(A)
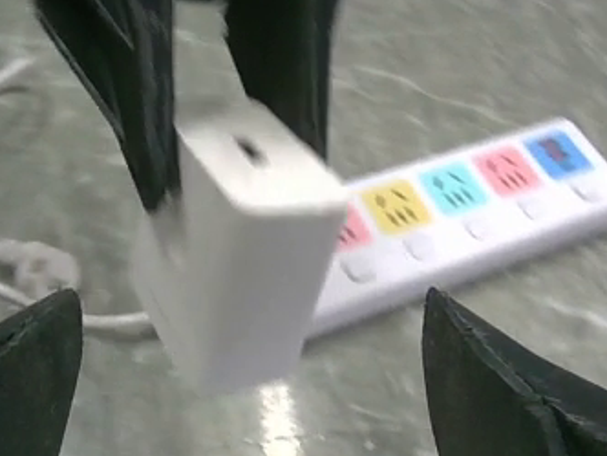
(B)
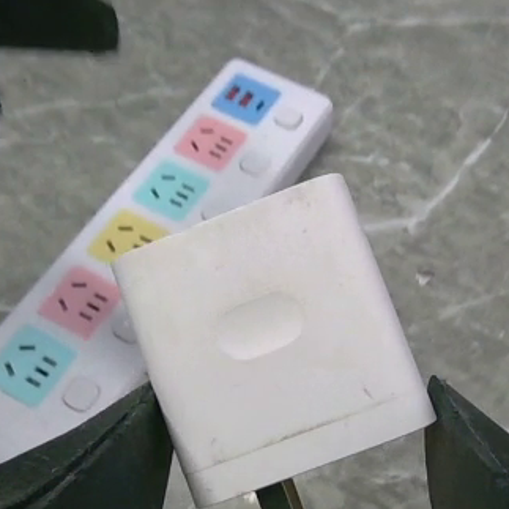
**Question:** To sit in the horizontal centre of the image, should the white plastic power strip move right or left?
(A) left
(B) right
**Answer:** (B)

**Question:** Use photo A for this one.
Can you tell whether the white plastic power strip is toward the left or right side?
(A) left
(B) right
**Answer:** (B)

